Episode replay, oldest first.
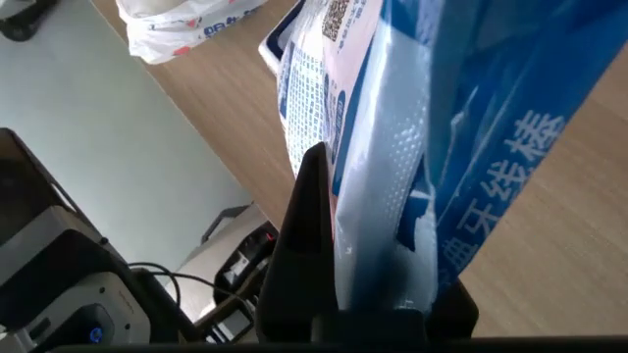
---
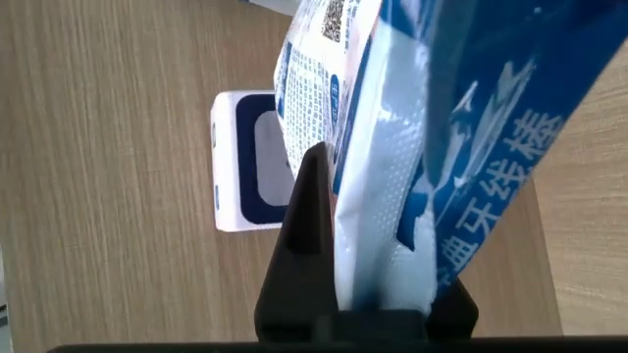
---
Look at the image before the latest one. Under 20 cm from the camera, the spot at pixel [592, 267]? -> no
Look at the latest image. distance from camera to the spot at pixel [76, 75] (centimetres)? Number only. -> 21.9
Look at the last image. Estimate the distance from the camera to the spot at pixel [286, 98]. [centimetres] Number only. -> 14.9
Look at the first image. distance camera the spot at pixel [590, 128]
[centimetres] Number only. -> 33.3
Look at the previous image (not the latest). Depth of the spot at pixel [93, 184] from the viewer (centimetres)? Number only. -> 145.2
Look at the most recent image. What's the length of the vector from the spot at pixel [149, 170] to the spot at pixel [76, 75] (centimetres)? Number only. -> 8.1
